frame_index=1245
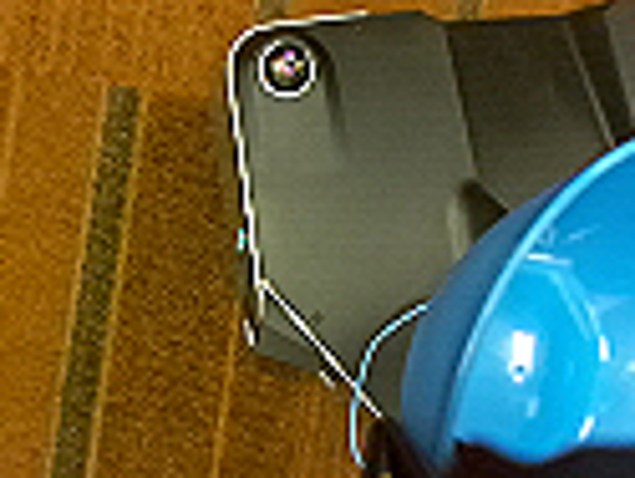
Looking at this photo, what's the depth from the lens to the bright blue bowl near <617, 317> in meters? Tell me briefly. About 0.179 m.
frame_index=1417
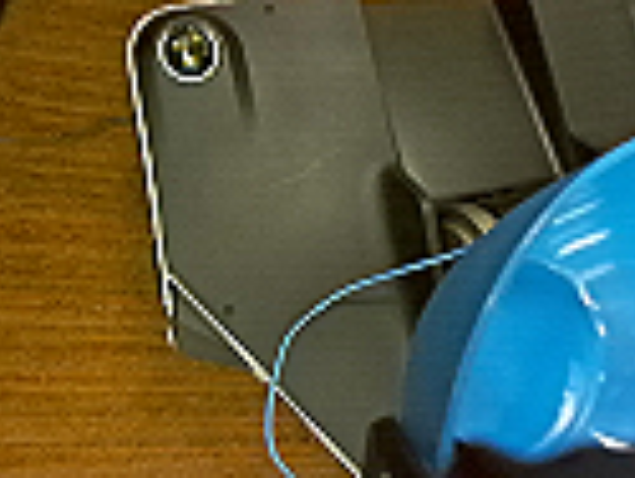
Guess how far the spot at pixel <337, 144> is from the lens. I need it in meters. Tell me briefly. Depth: 0.432 m.
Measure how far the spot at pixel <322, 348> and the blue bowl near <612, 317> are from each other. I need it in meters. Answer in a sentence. My estimate is 0.251 m.
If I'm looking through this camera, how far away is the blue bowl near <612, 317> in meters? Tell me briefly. Roughly 0.182 m.
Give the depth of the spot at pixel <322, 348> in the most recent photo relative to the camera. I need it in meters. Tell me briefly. Looks like 0.397 m.
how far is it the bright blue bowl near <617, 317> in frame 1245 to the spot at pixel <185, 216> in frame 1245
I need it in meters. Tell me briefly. Estimated: 0.617 m.
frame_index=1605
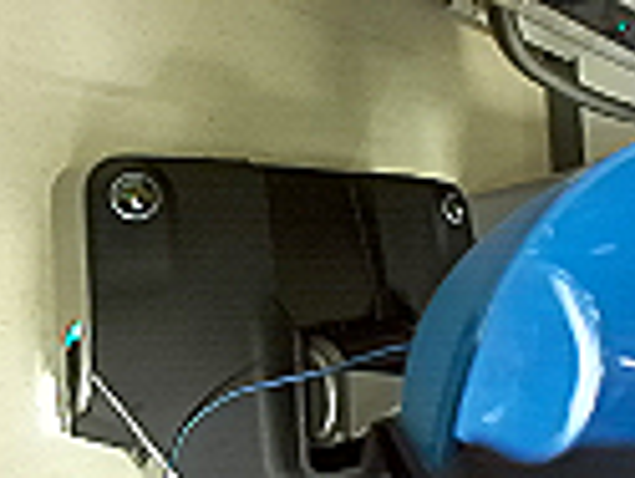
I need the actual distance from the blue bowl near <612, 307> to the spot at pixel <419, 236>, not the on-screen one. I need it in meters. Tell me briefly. Somewhere around 0.591 m.
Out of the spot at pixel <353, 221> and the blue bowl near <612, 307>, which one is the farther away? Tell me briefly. Looks like the spot at pixel <353, 221>.
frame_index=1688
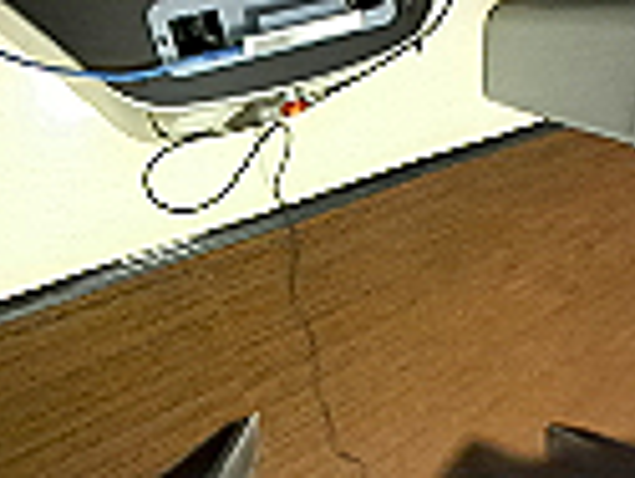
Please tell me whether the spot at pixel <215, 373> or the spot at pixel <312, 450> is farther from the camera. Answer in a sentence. That would be the spot at pixel <312, 450>.
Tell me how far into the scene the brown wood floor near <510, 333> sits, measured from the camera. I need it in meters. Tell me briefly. Estimated at 1.403 m.
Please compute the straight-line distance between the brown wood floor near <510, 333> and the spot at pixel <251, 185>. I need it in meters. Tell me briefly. Estimated: 0.992 m.
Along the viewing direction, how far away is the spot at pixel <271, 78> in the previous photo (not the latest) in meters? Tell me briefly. About 1.005 m.
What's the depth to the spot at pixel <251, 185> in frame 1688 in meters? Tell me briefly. About 0.827 m.
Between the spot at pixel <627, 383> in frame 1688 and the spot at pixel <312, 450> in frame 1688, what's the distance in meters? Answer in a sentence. I get 1.644 m.
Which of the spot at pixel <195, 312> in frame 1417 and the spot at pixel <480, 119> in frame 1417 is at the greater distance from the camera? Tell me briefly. The spot at pixel <480, 119> in frame 1417.
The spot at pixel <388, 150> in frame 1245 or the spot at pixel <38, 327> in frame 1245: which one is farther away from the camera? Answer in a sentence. I think the spot at pixel <38, 327> in frame 1245.
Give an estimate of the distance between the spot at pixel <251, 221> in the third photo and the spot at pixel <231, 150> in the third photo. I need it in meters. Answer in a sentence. I get 0.378 m.
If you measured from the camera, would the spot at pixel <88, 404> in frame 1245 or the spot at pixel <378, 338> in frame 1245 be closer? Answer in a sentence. The spot at pixel <378, 338> in frame 1245 is closer to the camera.
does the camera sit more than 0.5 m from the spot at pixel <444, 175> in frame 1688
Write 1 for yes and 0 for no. 1
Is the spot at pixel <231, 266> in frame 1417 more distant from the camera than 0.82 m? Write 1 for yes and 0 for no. 0
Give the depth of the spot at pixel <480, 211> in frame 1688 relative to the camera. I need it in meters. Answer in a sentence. That's 1.147 m.
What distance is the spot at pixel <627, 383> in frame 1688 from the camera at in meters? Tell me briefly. Roughly 2.001 m.
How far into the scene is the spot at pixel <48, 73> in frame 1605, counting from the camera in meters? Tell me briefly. Estimated at 0.790 m.
